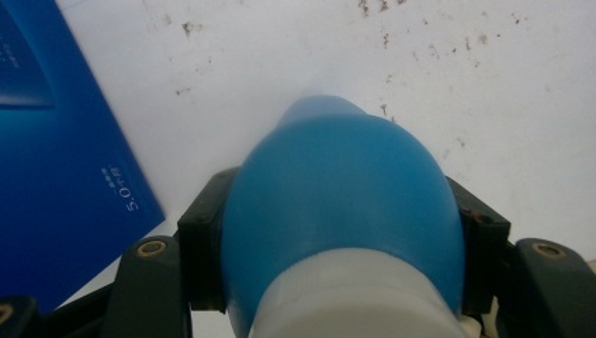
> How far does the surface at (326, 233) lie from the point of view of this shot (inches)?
2.4 in
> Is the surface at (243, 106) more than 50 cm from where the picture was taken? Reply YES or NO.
NO
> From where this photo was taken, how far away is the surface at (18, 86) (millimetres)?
153 mm
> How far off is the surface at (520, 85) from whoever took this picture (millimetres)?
204 mm
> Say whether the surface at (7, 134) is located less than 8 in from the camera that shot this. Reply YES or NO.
YES
